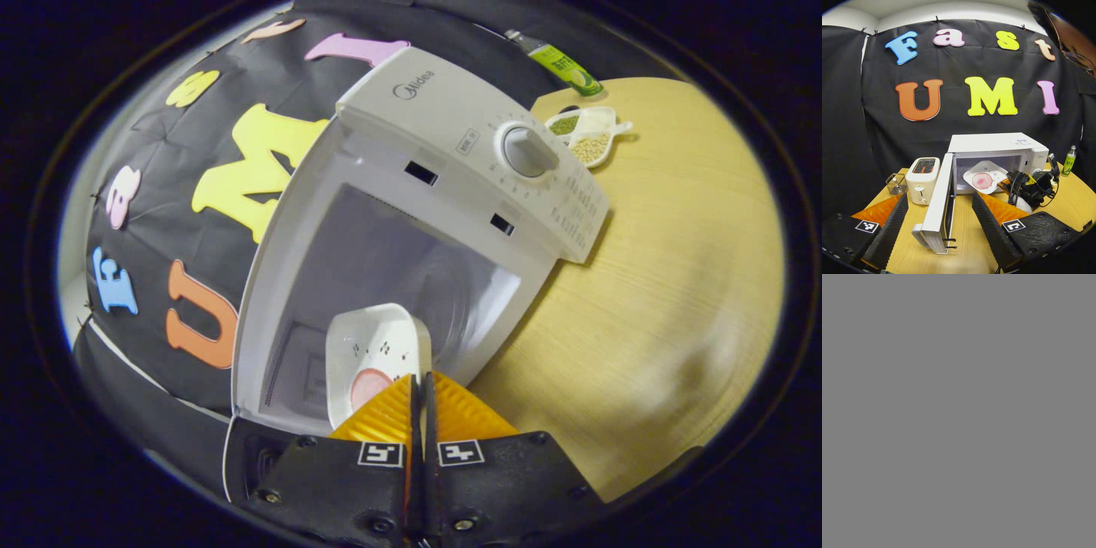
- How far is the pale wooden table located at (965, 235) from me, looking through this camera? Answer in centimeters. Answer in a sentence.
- That's 28.9 cm.
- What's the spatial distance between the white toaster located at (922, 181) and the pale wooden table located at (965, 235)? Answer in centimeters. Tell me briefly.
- 25.7 cm or so.
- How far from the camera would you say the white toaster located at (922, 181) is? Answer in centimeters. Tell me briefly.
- About 40.1 cm from the camera.
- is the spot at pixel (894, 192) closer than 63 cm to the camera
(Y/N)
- Y
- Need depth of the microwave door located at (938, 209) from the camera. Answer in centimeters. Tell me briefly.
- Roughly 18.0 cm.
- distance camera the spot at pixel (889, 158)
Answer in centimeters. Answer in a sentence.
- I'd estimate 76.5 cm.
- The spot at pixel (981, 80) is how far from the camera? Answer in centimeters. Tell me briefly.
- Maybe 73.0 cm.
